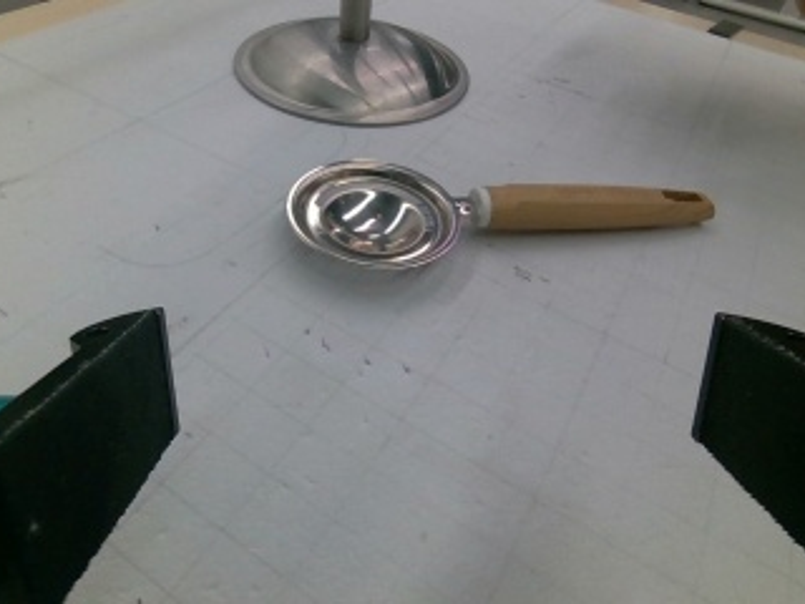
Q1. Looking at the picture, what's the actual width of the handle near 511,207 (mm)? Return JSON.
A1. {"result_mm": 18}

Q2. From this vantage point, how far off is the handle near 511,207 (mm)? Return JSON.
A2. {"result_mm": 237}

